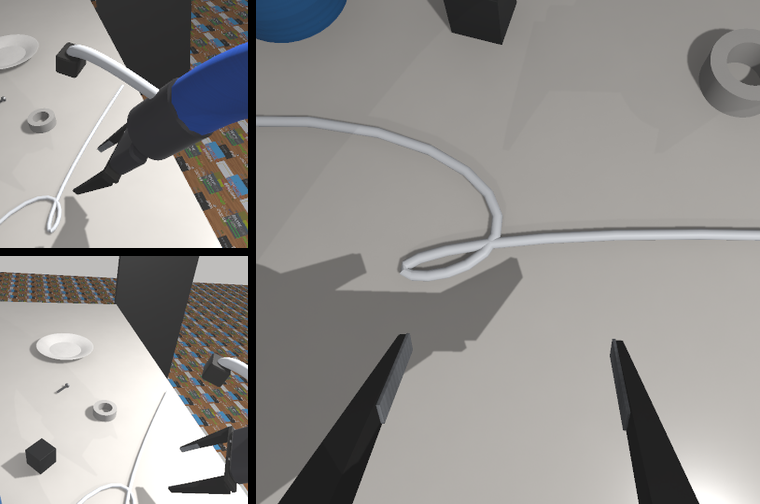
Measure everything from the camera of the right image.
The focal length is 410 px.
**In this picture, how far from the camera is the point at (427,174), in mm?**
266 millimeters

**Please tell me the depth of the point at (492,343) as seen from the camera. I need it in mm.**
239 millimeters

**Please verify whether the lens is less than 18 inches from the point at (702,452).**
yep

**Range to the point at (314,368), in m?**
0.242 meters

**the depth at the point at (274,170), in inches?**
10.7 inches

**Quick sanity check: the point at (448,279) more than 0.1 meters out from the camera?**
yep

